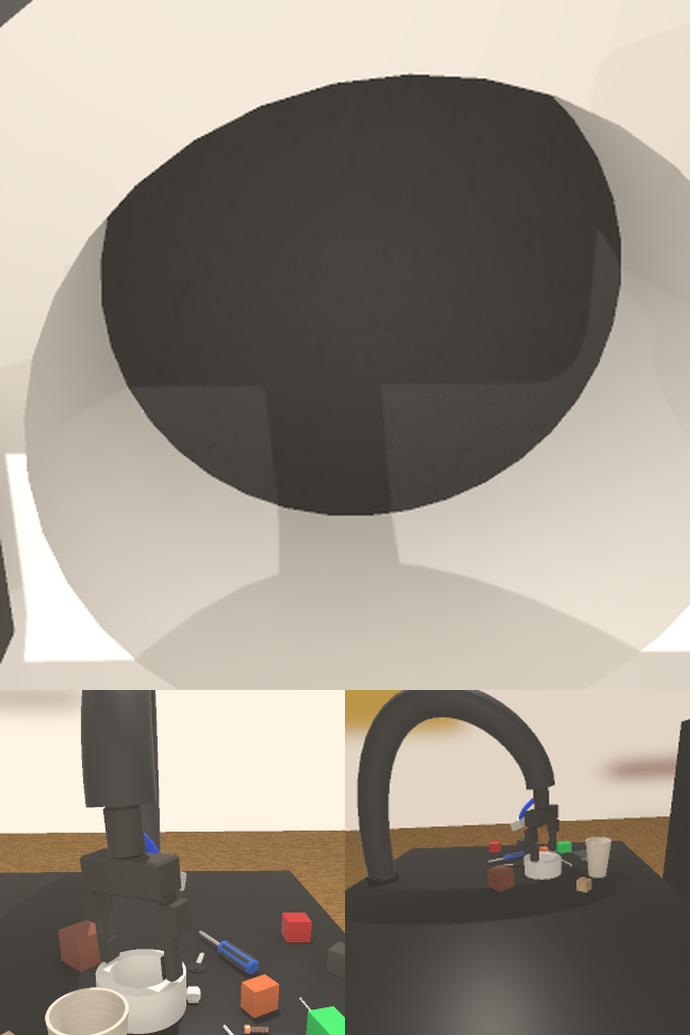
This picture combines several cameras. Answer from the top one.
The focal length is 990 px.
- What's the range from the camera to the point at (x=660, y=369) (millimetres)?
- 132 millimetres
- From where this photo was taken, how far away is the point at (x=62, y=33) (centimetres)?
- 8.3 centimetres
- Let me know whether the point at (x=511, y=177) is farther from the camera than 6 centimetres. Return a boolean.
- true
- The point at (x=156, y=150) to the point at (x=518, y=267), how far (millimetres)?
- 72 millimetres
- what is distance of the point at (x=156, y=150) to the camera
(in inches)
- 3.4 inches
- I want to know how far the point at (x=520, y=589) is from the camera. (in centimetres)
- 13.4 centimetres
